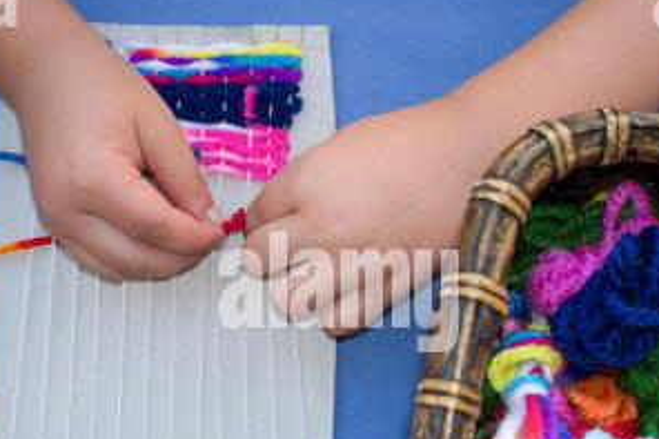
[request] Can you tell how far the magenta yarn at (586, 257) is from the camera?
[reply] about 53.9 cm
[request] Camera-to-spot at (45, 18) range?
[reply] about 64.5 cm
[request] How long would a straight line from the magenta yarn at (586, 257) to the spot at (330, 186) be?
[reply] about 13.6 cm
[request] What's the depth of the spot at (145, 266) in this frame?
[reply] about 62.2 cm
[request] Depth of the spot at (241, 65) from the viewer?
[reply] about 68.7 cm
